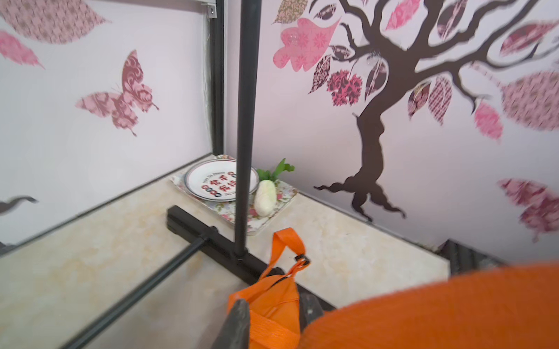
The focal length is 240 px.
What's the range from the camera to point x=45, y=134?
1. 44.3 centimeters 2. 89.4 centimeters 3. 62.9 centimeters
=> 1
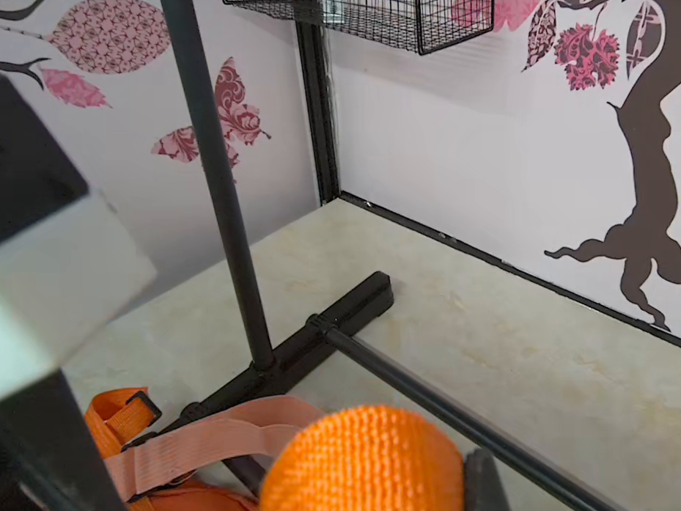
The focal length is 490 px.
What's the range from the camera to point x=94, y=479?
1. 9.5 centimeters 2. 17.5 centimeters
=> 2
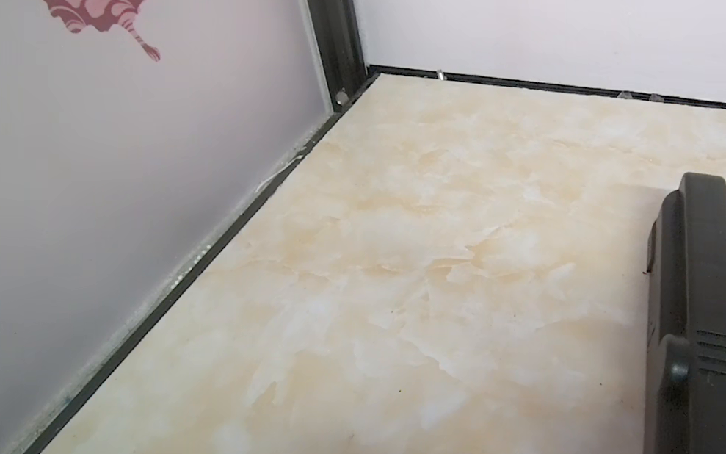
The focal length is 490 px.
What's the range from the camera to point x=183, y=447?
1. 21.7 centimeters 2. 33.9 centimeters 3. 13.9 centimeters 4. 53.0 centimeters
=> 1
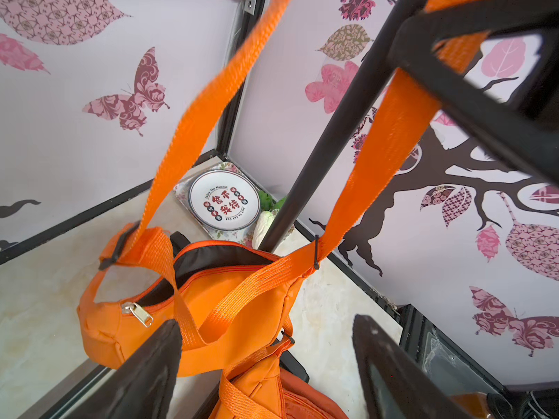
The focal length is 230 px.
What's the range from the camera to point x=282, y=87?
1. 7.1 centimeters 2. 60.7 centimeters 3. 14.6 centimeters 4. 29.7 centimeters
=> 2
